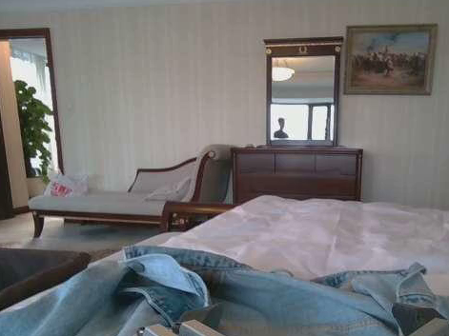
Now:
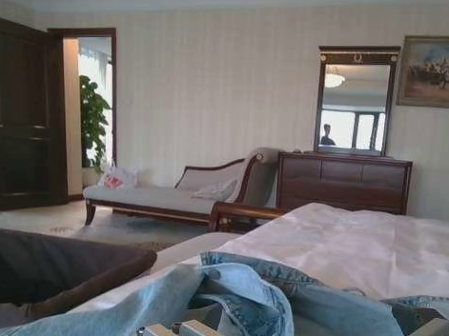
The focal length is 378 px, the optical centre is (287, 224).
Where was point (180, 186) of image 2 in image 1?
[133, 189]
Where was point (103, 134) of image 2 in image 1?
[47, 141]
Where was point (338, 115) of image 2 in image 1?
[292, 108]
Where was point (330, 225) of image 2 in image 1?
[277, 215]
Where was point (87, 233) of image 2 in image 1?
[36, 246]
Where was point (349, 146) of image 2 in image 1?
[304, 138]
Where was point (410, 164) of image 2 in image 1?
[360, 151]
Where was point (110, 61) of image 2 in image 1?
[47, 63]
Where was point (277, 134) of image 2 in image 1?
[229, 130]
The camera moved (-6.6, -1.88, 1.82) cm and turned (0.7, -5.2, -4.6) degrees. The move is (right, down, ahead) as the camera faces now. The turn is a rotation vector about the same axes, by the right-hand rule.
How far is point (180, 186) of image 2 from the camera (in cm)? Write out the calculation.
In image 1: (133, 189)
Lens distortion: small
Corrected for the turn = (133, 189) rotated by (-0.7, 5.2, 4.6) degrees = (175, 184)
Shift in x = 175 - 180 = -5 px, too small to triangulate
Estimated depth ≈ 406.7 cm
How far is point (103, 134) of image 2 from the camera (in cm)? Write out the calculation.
In image 1: (47, 141)
Lens distortion: small
Corrected for the turn = (47, 141) rotated by (-0.7, 5.2, 4.6) degrees = (100, 133)
Shift in x = 100 - 103 = -3 px, too small to triangulate
Estimated depth ≈ 530.9 cm
